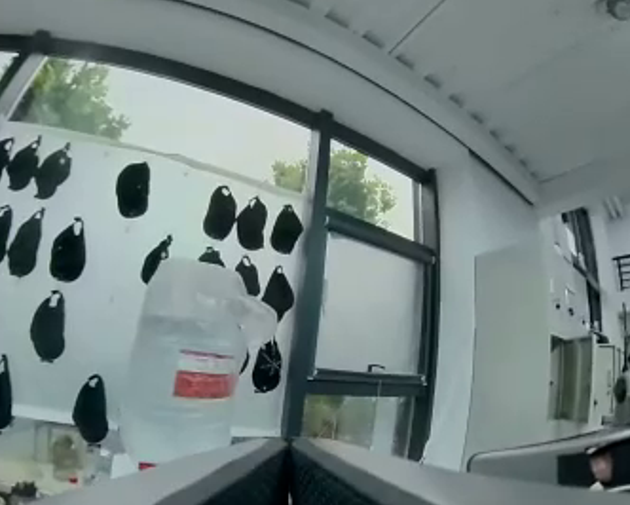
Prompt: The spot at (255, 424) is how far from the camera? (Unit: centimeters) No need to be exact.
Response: 111 cm

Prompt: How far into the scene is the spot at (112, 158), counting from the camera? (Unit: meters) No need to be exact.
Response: 1.10 m

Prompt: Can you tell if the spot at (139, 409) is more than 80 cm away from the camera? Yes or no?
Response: no

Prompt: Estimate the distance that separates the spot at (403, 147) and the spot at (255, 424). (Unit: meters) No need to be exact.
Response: 1.92 m

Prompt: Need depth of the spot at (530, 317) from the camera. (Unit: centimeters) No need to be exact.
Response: 125 cm

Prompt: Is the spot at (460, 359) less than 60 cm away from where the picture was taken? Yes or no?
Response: no

